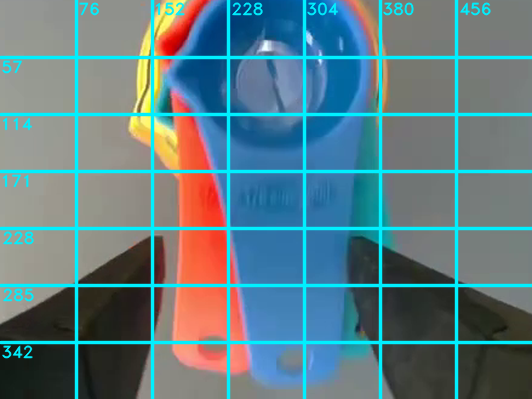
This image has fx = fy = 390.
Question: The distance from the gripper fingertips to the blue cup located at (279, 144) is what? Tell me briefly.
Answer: Looks like 31 mm.

